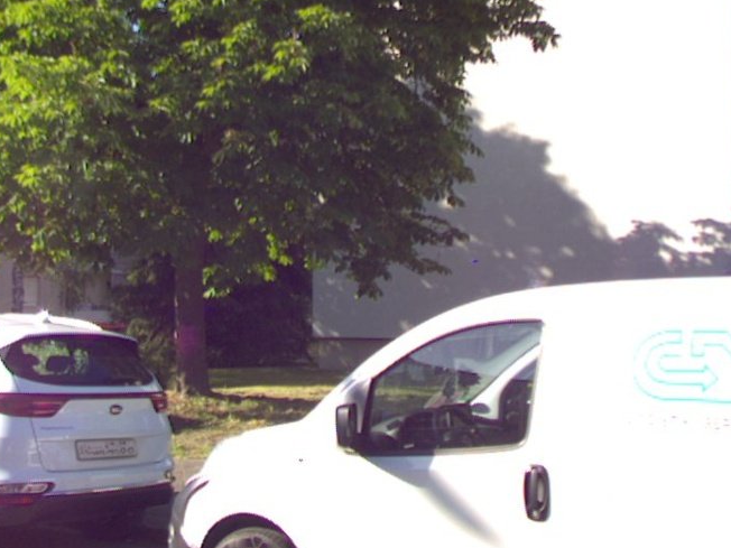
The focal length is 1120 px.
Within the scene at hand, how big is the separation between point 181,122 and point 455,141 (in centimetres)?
305

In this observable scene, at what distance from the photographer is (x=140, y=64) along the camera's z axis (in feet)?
41.5

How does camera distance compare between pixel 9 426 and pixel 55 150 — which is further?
pixel 55 150

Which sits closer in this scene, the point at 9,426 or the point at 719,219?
the point at 9,426

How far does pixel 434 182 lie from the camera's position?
1379 centimetres

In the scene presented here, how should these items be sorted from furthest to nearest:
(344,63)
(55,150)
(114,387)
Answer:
(344,63), (55,150), (114,387)

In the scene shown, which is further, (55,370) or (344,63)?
(344,63)

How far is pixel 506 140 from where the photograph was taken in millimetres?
21085

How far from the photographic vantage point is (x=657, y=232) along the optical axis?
64.1 feet

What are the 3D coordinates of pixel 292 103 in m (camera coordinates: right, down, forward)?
(-0.77, -1.71, 11.52)

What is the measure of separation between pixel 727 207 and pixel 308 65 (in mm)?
10396

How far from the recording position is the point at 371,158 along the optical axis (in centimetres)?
1457

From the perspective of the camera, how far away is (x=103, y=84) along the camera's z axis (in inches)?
443

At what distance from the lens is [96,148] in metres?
12.6

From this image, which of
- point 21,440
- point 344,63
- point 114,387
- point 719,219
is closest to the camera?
point 21,440

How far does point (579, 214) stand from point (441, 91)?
710 cm

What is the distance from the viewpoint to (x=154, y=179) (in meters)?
11.9

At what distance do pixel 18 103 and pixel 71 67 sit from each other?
92.2 inches

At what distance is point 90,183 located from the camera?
1174 cm

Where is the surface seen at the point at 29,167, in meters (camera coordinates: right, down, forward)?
(-3.55, -1.09, 11.54)

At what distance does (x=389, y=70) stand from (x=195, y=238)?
2726mm

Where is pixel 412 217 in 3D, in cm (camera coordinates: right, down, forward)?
(57, -69, 1444)

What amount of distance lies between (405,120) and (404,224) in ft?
7.12
